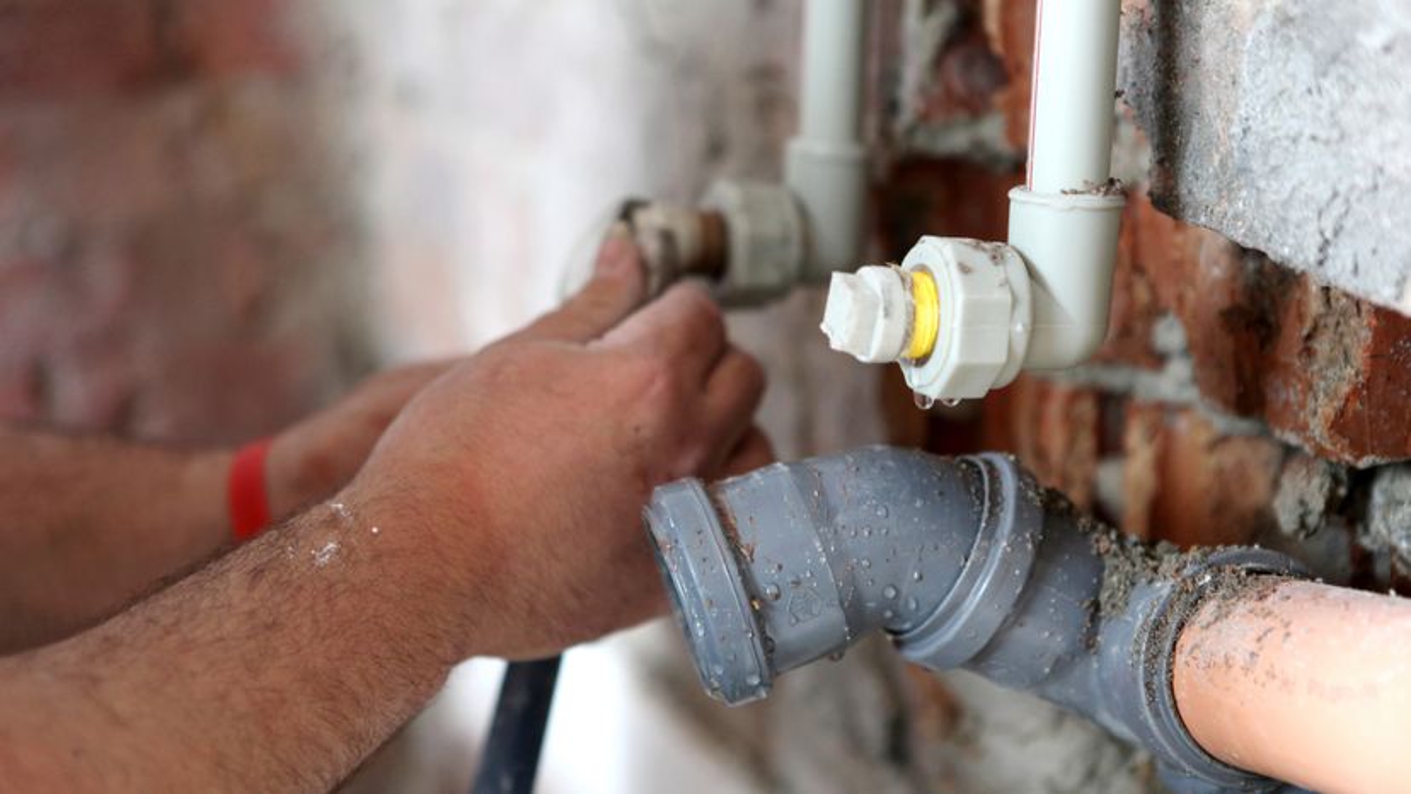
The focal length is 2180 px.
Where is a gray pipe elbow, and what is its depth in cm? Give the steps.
Position in the image: (810, 556)
Endpoints: (673, 604), (980, 501)
Span in pixels = √((980 - 673)² + (604 - 501)²) = 324 px
Real span ≈ 8.4 cm
Depth = focal length × real span / span in pixels = 2180 × 8.4 / 324 = 56.5 cm
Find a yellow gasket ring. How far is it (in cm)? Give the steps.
Position in the image: (924, 316)
Endpoints: (919, 360), (926, 271)
Span in pixels = √((926 - 919)² + (360 - 271)²) = 89 px
Real span ≈ 2.3 cm
Depth = focal length × real span / span in pixels = 2180 × 2.3 / 89 = 56.3 cm
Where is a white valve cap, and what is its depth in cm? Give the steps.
Position in the image: (868, 314)
Endpoints: (868, 266), (869, 362)
Span in pixels = √((869 - 868)² + (362 - 266)²) = 96 px
Real span ≈ 2.4 cm
Depth = focal length × real span / span in pixels = 2180 × 2.4 / 96 = 54.5 cm
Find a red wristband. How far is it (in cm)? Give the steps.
Position in the image: (247, 491)
Endpoints: (242, 542), (251, 442)
Span in pixels = √((251 - 242)² + (542 - 442)²) = 100 px
Real span ≈ 3.7 cm
Depth = focal length × real span / span in pixels = 2180 × 3.7 / 100 = 80.7 cm
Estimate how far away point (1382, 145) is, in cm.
49.7
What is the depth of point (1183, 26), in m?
0.562
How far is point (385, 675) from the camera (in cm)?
58.3
